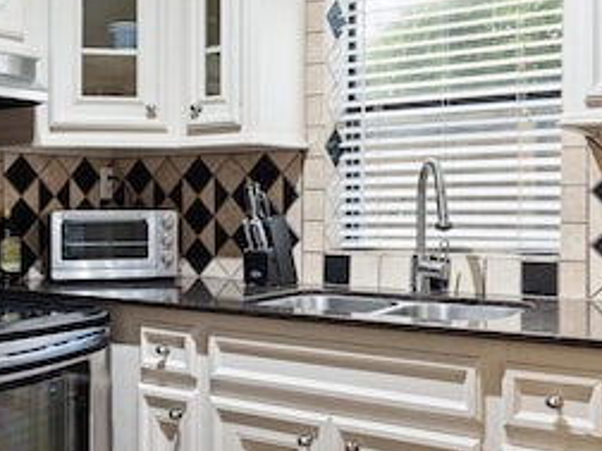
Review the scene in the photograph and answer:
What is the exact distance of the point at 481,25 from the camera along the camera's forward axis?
2.56 meters

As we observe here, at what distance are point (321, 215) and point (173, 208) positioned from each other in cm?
65

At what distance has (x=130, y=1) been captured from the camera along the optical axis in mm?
2708

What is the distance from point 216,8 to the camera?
8.82ft

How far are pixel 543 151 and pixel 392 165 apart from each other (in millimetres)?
489

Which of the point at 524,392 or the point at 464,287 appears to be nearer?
the point at 524,392

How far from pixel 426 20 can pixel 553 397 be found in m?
1.38

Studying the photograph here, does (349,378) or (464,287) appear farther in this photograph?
(464,287)

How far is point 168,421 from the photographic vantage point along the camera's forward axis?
229 cm

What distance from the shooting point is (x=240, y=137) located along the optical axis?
8.61 ft

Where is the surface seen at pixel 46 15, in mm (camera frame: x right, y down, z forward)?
(-803, -663, 2589)

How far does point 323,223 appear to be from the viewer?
110 inches

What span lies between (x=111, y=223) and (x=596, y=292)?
1.53 m

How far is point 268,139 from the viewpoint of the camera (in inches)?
104

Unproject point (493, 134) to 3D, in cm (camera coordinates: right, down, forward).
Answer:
(58, -28, 255)

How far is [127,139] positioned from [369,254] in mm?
872

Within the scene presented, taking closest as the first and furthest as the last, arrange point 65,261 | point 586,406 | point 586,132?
1. point 586,406
2. point 586,132
3. point 65,261

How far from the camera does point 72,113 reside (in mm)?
2632

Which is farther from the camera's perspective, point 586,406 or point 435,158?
point 435,158

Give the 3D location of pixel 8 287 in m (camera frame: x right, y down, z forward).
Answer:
(-0.93, 0.20, 2.62)

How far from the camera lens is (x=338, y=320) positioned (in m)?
1.94

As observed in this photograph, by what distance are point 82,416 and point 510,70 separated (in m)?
1.59

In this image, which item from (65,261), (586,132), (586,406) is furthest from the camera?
(65,261)
